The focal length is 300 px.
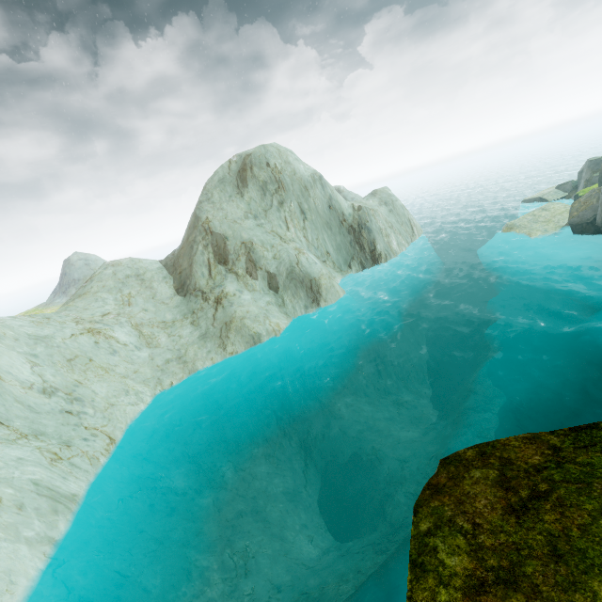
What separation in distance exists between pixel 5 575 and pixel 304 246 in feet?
77.7

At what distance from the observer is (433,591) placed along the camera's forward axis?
259 centimetres

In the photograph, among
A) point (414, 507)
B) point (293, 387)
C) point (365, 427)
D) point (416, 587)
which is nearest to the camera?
point (416, 587)

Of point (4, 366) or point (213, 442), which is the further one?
point (213, 442)

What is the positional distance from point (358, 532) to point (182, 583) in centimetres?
801

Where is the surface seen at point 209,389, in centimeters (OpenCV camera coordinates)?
(-564, 547, 1852)

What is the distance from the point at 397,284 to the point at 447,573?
2803 cm

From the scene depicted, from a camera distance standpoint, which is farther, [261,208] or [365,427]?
[261,208]

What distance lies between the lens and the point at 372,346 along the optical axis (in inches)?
952

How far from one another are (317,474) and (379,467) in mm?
4023

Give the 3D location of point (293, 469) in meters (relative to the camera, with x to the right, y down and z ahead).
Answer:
(-0.41, 9.74, 17.36)

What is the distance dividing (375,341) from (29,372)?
21.4 metres

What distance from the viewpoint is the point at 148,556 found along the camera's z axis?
1145cm

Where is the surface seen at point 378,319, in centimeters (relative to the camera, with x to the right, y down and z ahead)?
(651, 154, 2523)

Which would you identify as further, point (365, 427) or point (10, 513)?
point (365, 427)

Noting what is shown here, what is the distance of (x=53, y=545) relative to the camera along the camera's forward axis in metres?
9.90

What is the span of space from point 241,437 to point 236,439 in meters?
0.28

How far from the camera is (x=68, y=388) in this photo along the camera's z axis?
15.0 meters

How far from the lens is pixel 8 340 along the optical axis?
48.3 ft

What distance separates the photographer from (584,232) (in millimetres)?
21188

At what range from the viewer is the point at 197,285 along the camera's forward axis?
23.1m

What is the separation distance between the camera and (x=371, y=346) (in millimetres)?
24156

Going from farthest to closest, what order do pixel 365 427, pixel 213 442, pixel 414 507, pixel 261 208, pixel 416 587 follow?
pixel 261 208, pixel 365 427, pixel 213 442, pixel 414 507, pixel 416 587
